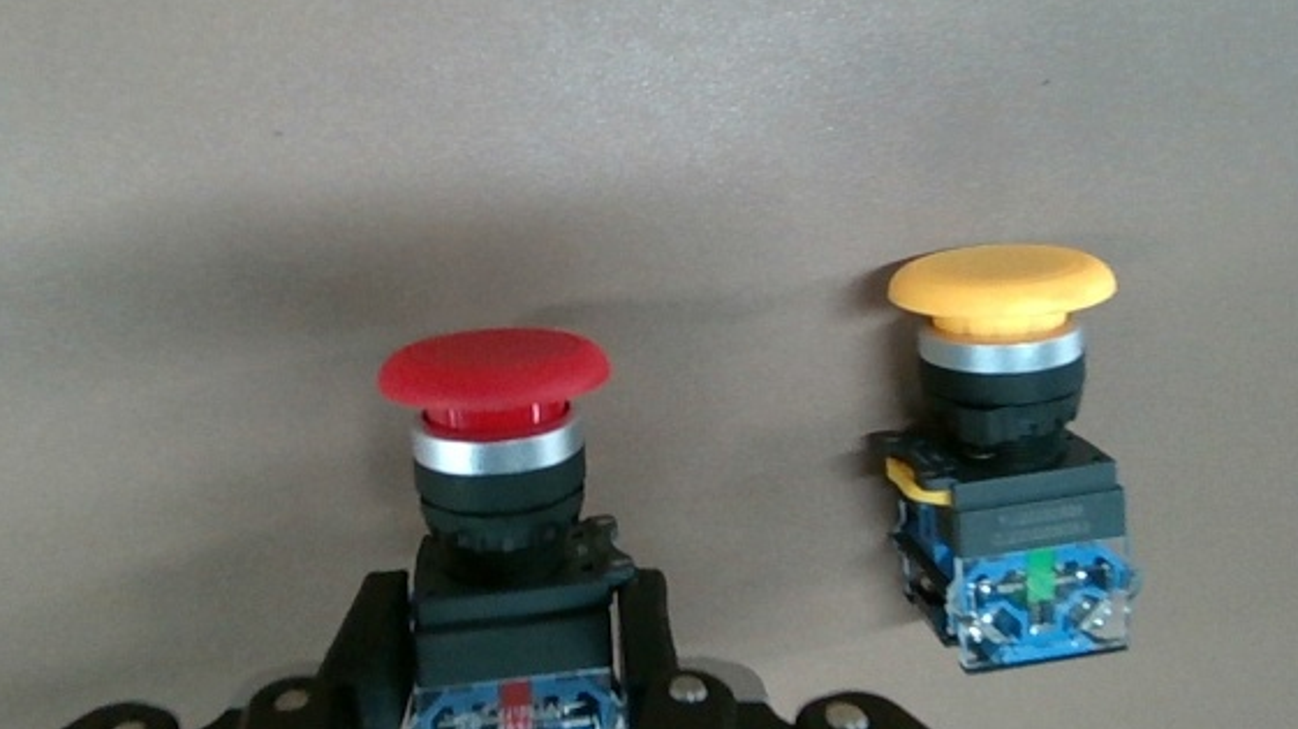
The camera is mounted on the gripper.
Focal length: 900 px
Question: From this vantage point, how far off is the red-capped button at <489, 383>? I need it in mm. Roughly is fine. Return JSON.
Answer: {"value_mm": 143}

Question: Find the depth of the yellow button at <998, 290>. I need it in mm. Roughly is fine. Return JSON.
Answer: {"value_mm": 157}

Question: how long is the red-capped button at <489, 383>
I need it in mm. Roughly is fine. Return JSON.
Answer: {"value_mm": 37}

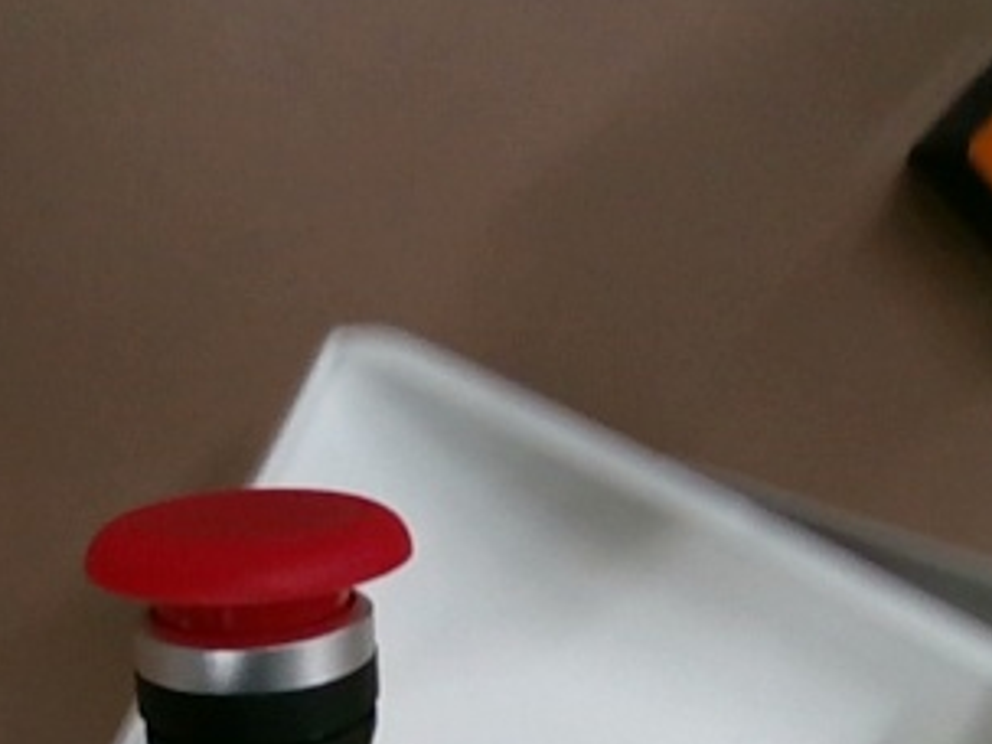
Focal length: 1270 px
Question: From this vantage point, how far off is the red-capped button at <259, 562>? I need it in mm. Roughly is fine. Return JSON.
Answer: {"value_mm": 142}

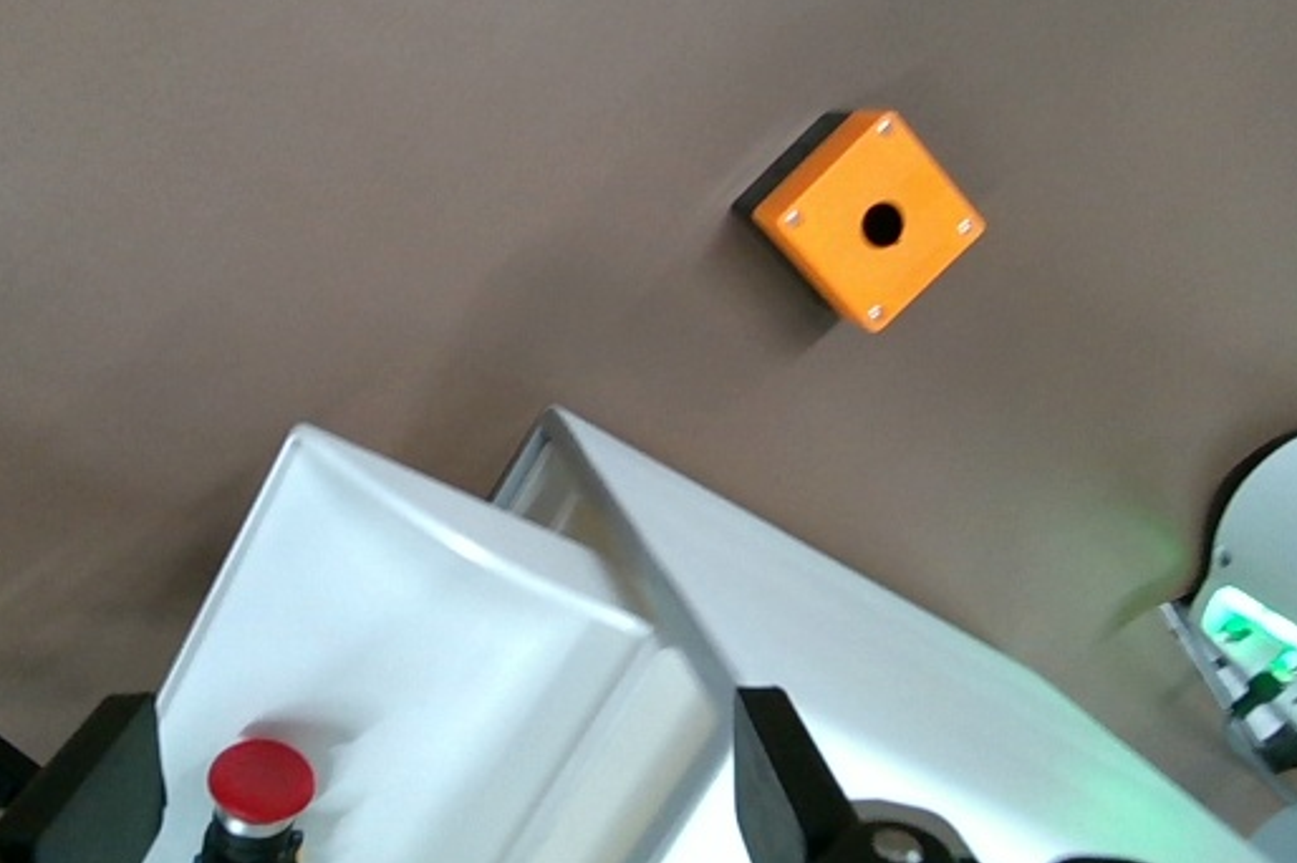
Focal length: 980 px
Question: From this vantage point, how far off is the red-capped button at <261, 778>? I need it in mm. Roughly is fine. Return JSON.
Answer: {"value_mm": 329}

